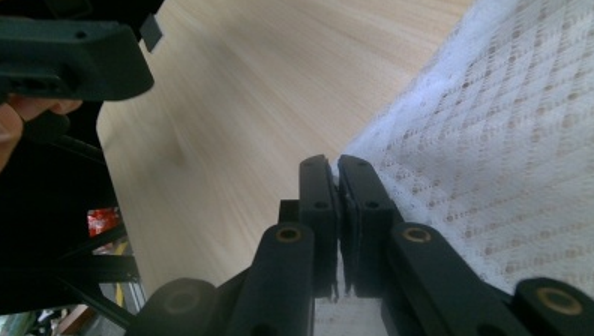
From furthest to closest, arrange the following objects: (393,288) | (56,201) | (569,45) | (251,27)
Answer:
(56,201), (251,27), (569,45), (393,288)

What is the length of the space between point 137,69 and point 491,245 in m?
0.120

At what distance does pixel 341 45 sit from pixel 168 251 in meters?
0.157

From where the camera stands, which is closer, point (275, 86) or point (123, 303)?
point (275, 86)

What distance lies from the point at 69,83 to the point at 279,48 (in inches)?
4.60

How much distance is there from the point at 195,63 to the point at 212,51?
0.019 m

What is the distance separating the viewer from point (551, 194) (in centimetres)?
9.2

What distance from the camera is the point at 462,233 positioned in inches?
4.14

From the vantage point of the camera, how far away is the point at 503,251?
0.318 ft

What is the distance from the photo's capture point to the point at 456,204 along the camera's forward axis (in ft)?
0.356

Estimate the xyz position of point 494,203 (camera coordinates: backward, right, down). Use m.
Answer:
(-0.102, 0.062, 0.011)

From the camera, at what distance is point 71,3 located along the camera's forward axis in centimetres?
15.7

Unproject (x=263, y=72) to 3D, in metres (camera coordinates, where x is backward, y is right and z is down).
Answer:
(-0.189, -0.020, -0.055)

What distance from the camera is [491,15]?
11.3cm

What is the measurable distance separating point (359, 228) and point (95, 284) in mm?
1497

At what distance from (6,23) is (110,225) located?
1.644 metres

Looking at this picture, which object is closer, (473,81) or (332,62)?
(473,81)

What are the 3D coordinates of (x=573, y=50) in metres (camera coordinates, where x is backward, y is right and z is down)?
(-0.093, 0.081, -0.035)

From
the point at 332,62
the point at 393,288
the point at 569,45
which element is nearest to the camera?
the point at 393,288

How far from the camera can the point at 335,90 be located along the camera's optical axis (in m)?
0.153

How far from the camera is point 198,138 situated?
21.4 centimetres

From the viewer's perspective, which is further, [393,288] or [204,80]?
[204,80]

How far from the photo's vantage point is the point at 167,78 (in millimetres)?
263
